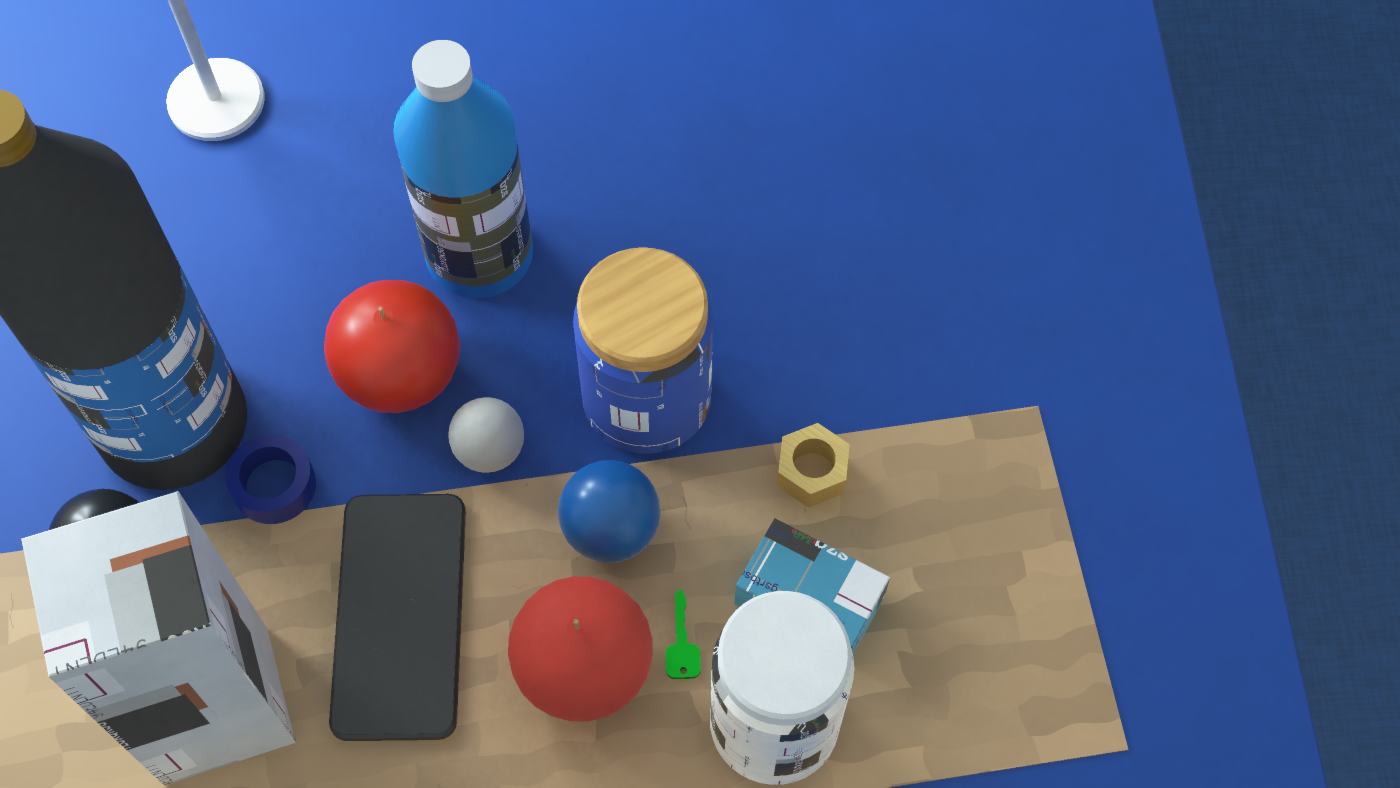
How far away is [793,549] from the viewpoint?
100.8cm

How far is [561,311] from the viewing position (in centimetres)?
110.9

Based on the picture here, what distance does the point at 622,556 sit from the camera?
100.8 centimetres

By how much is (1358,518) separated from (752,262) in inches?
36.14

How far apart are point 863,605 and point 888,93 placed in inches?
14.13

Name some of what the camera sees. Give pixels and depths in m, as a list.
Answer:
- bottle (463, 175): 0.991 m

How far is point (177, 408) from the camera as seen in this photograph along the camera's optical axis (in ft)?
3.229

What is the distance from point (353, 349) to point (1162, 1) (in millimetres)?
1313

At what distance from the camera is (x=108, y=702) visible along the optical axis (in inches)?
33.59

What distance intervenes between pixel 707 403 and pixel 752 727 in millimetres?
230

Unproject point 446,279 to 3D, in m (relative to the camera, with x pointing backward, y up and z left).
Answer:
(-1.101, 0.068, 0.151)

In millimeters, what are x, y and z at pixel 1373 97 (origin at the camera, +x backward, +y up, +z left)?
(-1997, 321, -729)

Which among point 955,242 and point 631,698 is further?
point 955,242

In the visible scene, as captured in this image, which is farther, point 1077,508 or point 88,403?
point 1077,508

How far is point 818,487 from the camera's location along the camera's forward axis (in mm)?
1037

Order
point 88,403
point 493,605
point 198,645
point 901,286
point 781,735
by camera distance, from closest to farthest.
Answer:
point 198,645
point 781,735
point 88,403
point 493,605
point 901,286

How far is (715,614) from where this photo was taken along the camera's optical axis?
1.026m

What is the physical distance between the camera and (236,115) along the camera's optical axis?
1159 millimetres
